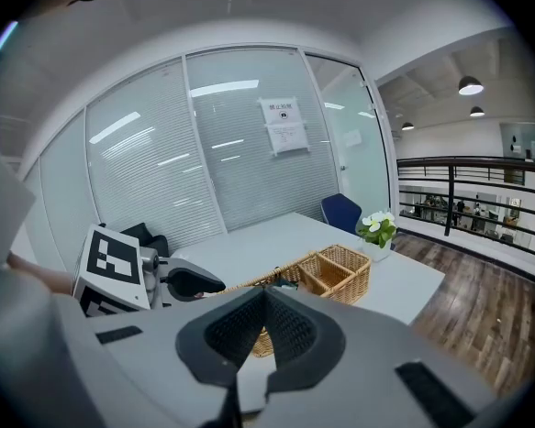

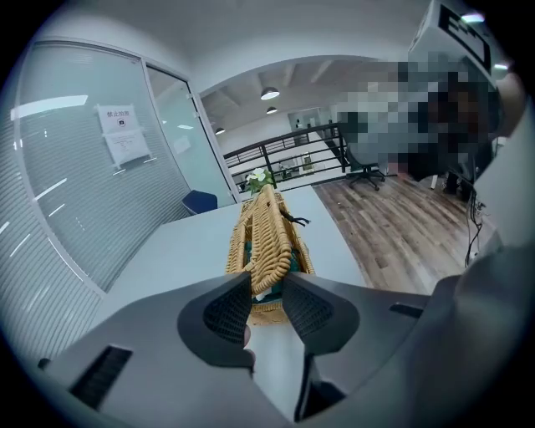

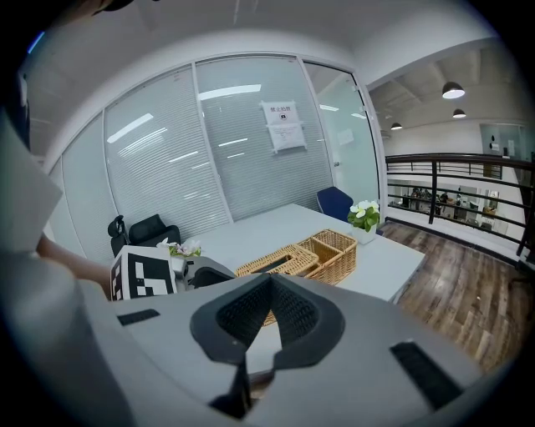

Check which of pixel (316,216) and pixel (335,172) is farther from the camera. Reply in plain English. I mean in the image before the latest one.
Probably pixel (335,172).
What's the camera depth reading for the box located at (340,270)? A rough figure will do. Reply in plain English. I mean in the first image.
That's 281 millimetres.
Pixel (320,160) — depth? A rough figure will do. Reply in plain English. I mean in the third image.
The depth is 1188 millimetres.
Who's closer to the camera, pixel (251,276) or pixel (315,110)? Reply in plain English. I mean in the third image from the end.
That's pixel (251,276).
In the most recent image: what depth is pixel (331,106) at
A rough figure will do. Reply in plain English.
1197 millimetres from the camera.
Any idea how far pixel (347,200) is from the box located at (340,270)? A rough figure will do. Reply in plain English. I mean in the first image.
Close to 1035 millimetres.
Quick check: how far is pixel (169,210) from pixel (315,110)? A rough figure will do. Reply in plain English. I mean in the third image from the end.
Looks like 1517 millimetres.
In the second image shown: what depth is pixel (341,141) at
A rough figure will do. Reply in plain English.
Its depth is about 1816 millimetres.
